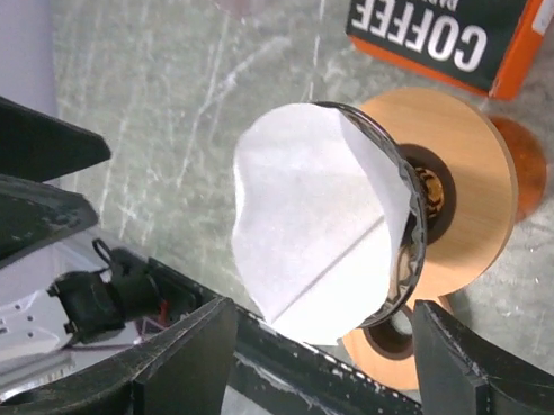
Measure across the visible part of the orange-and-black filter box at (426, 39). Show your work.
Real size ≈ 13.9 cm
Edge pixels: (351, 39), (542, 39)
Apparent size = 542 - 351 = 191 px
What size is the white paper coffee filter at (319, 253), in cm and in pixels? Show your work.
Real size ≈ 10.6 cm
Edge pixels: (317, 343), (324, 107)
Apparent size = sqrt((324 - 317)^2 + (343 - 107)^2) = 236 px
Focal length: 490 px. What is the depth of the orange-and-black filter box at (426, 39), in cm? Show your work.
Distance = focal length * real size / apparent size = 490 * 13.9 / 191 = 35.7 cm
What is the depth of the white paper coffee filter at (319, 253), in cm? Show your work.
Distance = focal length * real size / apparent size = 490 * 10.6 / 236 = 22.0 cm
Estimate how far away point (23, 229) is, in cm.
19.4
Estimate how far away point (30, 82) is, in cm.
74.1
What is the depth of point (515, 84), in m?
0.352
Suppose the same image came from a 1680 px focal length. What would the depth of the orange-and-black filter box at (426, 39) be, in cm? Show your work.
Distance = focal length * real size / apparent size = 1680 * 13.9 / 191 = 122.3 cm
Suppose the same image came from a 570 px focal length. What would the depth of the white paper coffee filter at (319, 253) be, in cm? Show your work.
Distance = focal length * real size / apparent size = 570 * 10.6 / 236 = 25.6 cm
